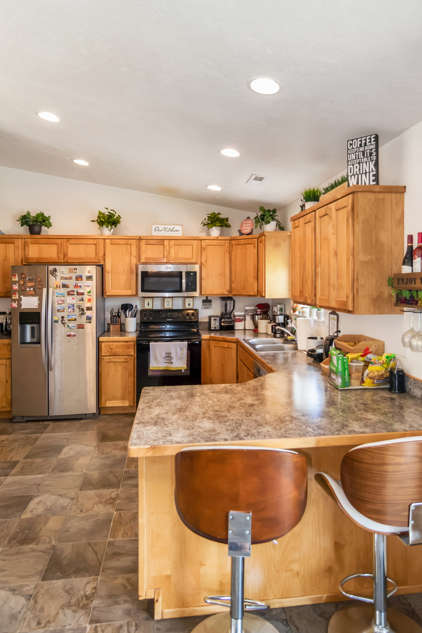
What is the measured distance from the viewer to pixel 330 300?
8.53ft

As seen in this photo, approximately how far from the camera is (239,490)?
1.36 metres

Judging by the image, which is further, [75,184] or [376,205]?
[75,184]

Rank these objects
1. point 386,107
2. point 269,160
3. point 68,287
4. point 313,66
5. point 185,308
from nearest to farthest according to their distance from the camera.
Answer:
1. point 313,66
2. point 386,107
3. point 269,160
4. point 68,287
5. point 185,308

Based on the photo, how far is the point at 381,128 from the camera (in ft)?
7.17

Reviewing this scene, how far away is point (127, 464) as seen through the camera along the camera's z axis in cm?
337

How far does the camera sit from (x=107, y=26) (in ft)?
5.32

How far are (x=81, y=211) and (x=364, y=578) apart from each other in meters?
4.62

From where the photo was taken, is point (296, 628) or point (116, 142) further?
point (116, 142)

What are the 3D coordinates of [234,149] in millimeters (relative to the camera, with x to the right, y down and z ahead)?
(177, -1268, 2878)

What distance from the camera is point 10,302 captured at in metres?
4.93

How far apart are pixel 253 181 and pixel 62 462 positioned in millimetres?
3046

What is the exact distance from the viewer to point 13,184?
482cm

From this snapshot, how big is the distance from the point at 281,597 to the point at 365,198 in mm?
2099

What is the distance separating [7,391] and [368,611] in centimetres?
398

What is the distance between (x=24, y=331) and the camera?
430 cm

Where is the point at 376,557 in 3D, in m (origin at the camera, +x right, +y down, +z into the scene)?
(0.66, 0.95, 1.62)

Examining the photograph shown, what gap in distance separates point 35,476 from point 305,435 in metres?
2.48

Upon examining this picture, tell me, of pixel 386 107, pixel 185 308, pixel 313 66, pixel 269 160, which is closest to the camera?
pixel 313 66

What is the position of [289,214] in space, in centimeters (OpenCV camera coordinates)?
(93, -122, 456)

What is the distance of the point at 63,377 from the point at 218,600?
3.16m

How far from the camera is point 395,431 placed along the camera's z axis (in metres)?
1.68

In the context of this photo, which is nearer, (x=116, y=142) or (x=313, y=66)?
(x=313, y=66)
